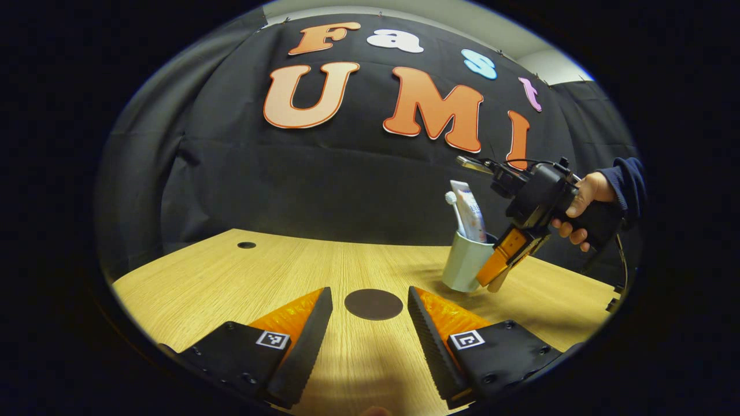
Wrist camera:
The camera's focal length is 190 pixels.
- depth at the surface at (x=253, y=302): 22.7 centimetres
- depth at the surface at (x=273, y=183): 54.8 centimetres
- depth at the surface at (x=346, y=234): 63.0 centimetres
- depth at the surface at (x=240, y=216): 56.2 centimetres
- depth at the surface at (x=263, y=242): 51.0 centimetres
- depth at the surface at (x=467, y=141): 58.4 centimetres
